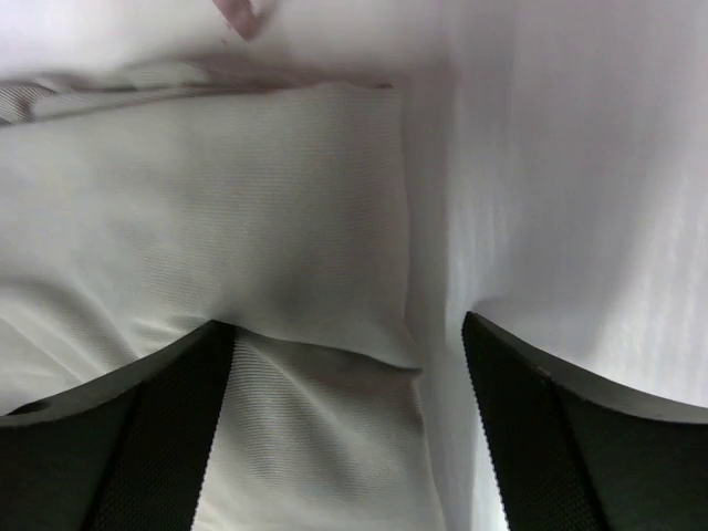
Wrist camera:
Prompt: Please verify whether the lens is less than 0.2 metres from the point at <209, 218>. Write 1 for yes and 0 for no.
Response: 1

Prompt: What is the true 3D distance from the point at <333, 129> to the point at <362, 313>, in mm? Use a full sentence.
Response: The straight-line distance between the point at <333, 129> and the point at <362, 313> is 57 millimetres.

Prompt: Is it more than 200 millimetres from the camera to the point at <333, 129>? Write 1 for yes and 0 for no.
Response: 0

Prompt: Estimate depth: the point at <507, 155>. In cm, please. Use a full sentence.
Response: The depth of the point at <507, 155> is 12.8 centimetres.

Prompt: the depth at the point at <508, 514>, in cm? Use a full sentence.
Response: The point at <508, 514> is at a depth of 11.2 centimetres.

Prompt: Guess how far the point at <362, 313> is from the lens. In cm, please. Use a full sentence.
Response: From the viewpoint of this photo, the point at <362, 313> is 13.8 centimetres away.

